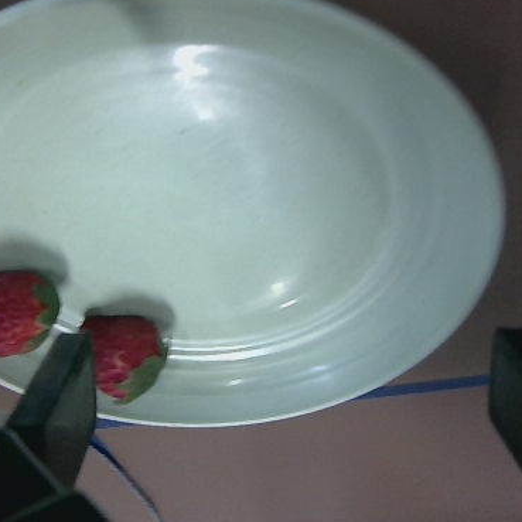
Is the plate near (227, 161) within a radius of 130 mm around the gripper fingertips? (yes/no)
Yes.

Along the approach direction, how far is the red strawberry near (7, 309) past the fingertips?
6.2 cm.

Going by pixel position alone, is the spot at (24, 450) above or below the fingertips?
Below.

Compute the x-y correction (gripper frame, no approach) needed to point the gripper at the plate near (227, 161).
Left by 1.8 cm, then up by 3.4 cm.

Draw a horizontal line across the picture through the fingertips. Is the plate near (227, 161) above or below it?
Above.

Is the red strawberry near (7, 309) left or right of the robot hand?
Left.

